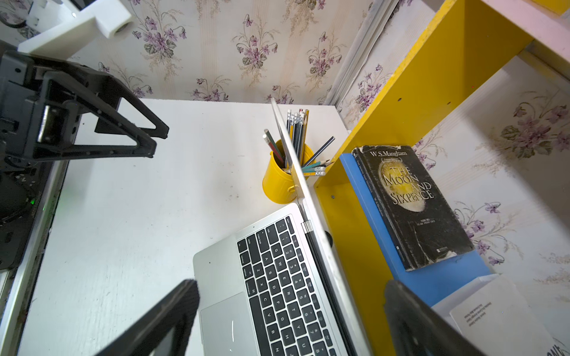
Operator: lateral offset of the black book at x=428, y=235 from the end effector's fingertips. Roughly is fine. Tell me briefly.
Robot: From here, 24 centimetres to the right.
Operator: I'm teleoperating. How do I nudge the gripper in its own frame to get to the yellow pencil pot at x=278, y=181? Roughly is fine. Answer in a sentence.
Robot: It's 2 centimetres to the left, 10 centimetres down and 30 centimetres forward in the gripper's frame.
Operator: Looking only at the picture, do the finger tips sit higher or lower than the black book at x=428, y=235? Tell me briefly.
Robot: The finger tips are lower in the picture.
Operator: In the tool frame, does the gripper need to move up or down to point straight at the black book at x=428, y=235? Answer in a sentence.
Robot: In the gripper frame, pointing straight at the black book at x=428, y=235 requires the gripper to move down.
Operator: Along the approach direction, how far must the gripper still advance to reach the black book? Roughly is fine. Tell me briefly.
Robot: Roughly 20 centimetres ahead of the tips.
